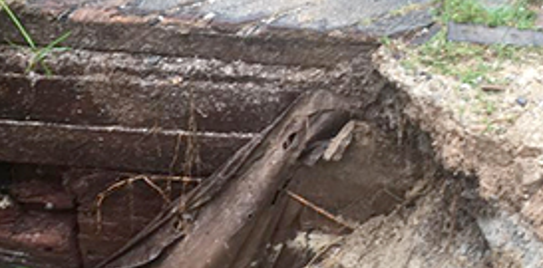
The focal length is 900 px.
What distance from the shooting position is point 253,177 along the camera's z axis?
3.23m

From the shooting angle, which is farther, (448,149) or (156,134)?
(156,134)

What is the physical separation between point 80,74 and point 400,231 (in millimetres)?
1305

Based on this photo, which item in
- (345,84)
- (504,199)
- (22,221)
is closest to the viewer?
(504,199)

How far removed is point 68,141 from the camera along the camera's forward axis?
3466 mm

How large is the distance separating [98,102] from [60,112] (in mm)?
165

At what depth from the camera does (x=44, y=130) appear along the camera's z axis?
11.3 ft

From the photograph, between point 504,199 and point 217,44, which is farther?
point 217,44

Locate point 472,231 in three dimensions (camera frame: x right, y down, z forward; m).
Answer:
(0.64, 0.31, 2.85)

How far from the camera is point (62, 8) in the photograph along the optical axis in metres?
3.38

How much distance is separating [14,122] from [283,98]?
1.06 m

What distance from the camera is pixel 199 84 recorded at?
3.25 m

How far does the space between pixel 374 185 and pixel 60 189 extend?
4.41 feet

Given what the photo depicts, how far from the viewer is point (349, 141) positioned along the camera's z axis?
3.11 meters

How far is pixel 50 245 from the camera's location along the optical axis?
3867mm

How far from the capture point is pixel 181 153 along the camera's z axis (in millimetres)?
3396

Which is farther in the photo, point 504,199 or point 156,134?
point 156,134

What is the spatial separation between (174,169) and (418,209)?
959 mm

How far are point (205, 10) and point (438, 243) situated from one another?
1.20 m

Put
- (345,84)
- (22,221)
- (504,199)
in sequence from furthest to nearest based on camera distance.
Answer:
(22,221) → (345,84) → (504,199)

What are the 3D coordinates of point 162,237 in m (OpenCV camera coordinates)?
(-0.42, 0.40, 3.47)

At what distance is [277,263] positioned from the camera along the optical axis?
3359 mm

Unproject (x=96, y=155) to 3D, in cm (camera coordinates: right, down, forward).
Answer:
(-67, 8, 349)
